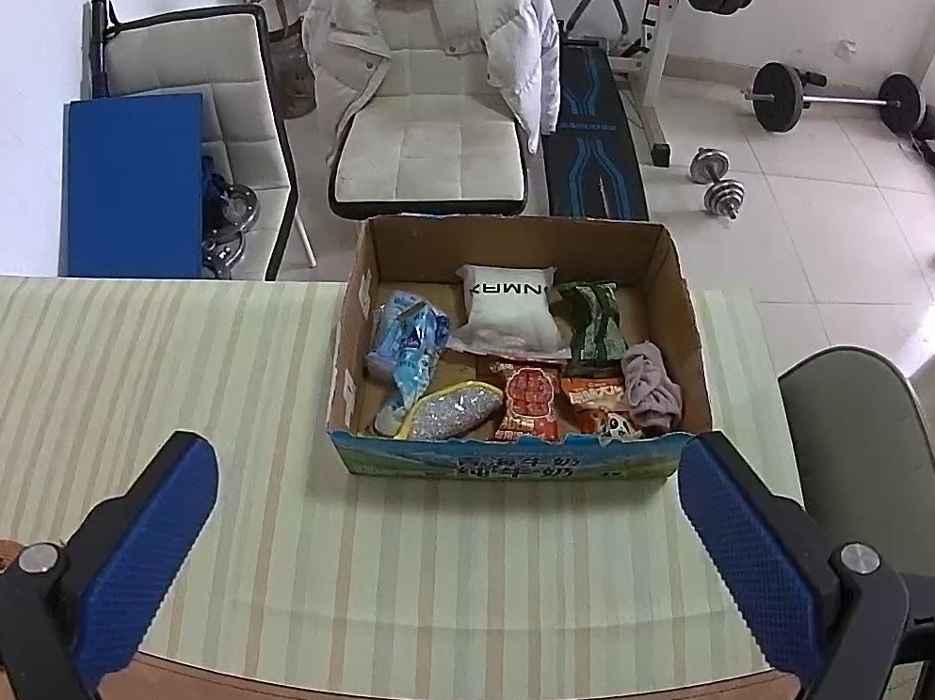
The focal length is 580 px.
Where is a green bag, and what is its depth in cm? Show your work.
Position in the image: (588, 324)
Edges: (583, 282), (600, 368)
Size in pixels = √((600 − 583)² + (368 − 282)²) = 88 px
Real size ≈ 9.6 cm
Depth = focal length × real size / size in pixels = 580 × 9.6 / 88 = 63.3 cm
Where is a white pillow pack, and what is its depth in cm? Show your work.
Position in the image: (506, 308)
Edges: (508, 357), (514, 268)
Size in pixels = √((514 − 508)² + (357 − 268)²) = 89 px
Real size ≈ 9.8 cm
Depth = focal length × real size / size in pixels = 580 × 9.8 / 89 = 63.9 cm
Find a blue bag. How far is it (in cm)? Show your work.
Position in the image: (406, 335)
Edges: (370, 350), (432, 376)
Size in pixels = √((432 − 370)² + (376 − 350)²) = 67 px
Real size ≈ 6.9 cm
Depth = focal length × real size / size in pixels = 580 × 6.9 / 67 = 59.7 cm
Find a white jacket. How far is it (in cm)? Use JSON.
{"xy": [507, 18], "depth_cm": 125.2}
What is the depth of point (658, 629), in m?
0.443
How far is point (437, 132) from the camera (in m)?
1.362
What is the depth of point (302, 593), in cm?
47.6
